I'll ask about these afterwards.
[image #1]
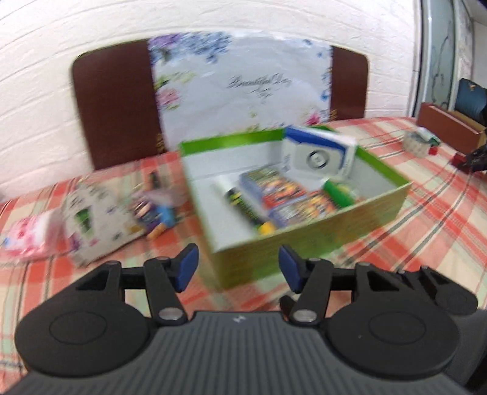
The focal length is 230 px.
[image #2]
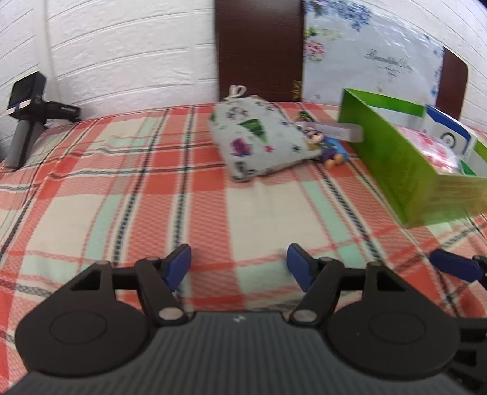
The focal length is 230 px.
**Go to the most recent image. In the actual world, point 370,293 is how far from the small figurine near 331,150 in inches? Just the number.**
8.0

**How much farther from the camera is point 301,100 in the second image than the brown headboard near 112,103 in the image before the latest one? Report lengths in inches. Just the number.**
2.8

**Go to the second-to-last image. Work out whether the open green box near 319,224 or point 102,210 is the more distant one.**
point 102,210

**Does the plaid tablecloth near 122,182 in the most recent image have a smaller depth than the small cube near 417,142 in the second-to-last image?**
yes

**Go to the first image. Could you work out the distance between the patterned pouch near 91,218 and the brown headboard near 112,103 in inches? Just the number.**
10.3

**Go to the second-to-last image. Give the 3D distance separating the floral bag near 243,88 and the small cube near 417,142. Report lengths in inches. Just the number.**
18.9

